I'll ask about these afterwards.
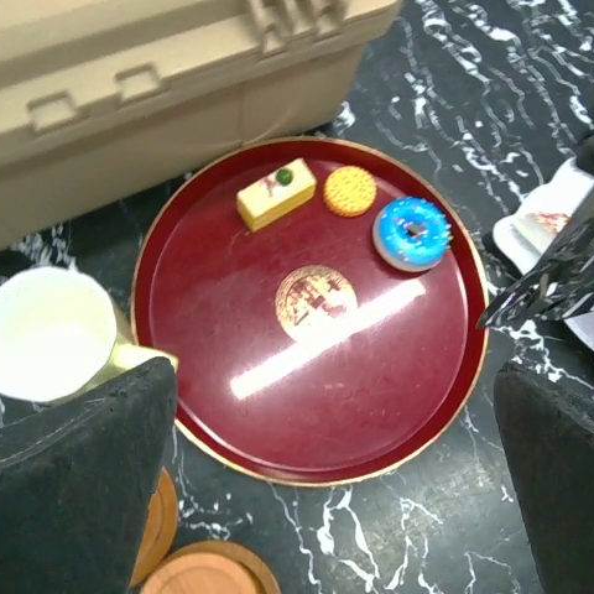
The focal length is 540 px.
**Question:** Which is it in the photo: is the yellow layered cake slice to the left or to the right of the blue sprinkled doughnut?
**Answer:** Left.

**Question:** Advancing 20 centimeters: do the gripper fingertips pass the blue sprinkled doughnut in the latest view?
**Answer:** No.

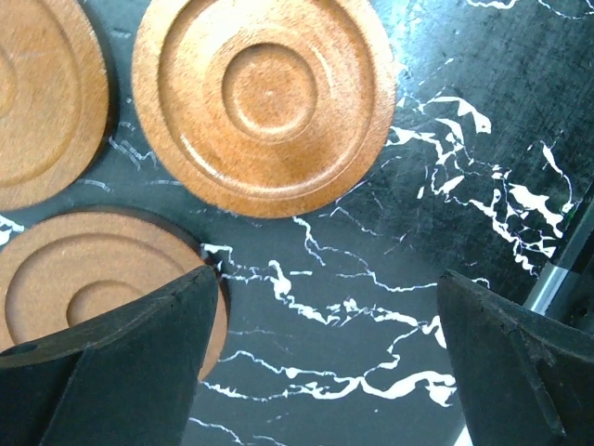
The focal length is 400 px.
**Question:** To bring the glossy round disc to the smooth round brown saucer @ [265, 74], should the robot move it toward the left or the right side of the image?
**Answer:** Right.

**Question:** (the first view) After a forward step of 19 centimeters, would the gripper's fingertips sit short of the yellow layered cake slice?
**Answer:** Yes.

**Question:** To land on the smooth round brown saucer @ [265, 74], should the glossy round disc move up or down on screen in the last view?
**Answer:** Up.

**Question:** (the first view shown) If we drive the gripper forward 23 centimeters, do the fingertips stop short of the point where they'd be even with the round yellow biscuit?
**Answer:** Yes.

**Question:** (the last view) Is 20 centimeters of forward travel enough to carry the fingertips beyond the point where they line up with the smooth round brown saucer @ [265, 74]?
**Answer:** Yes.

